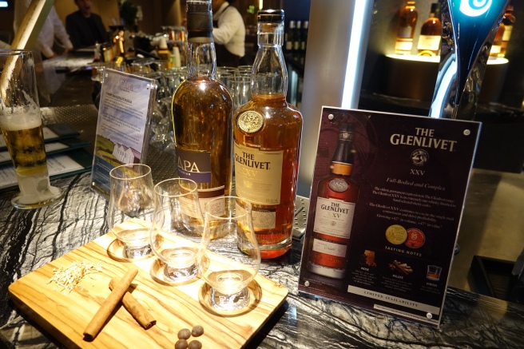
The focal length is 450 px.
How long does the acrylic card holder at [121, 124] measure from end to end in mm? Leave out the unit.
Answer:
182
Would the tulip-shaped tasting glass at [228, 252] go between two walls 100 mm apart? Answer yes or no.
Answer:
yes
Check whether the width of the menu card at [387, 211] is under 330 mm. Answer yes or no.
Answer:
yes
